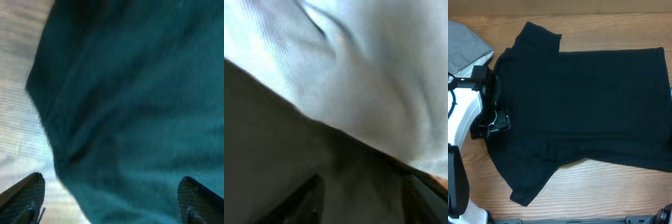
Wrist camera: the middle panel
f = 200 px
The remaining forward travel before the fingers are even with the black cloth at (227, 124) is 3 cm.
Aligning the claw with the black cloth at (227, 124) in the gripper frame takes 8 cm to the left and 2 cm up.
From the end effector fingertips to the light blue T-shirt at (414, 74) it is 6 cm.
